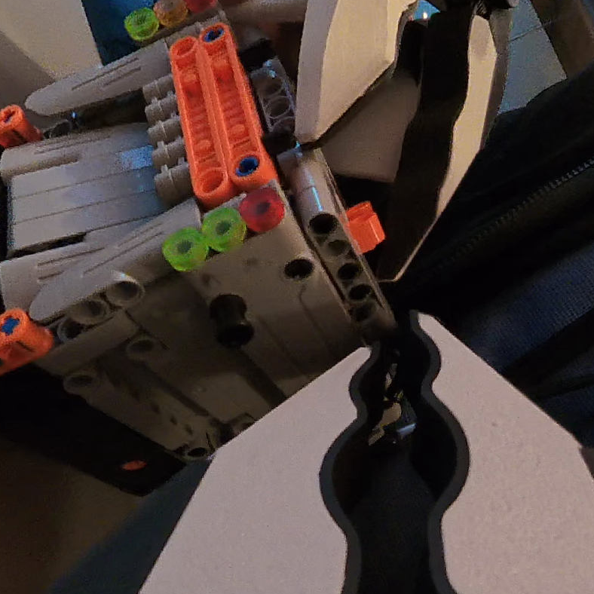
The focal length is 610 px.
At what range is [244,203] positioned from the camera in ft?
0.38

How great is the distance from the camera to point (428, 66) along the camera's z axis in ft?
0.66

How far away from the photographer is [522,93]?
3075 millimetres

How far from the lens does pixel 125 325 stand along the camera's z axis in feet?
0.43

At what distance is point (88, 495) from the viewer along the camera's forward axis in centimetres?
18.8

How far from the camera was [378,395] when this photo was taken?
0.399ft

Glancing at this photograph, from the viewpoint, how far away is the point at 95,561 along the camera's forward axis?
3.04 inches
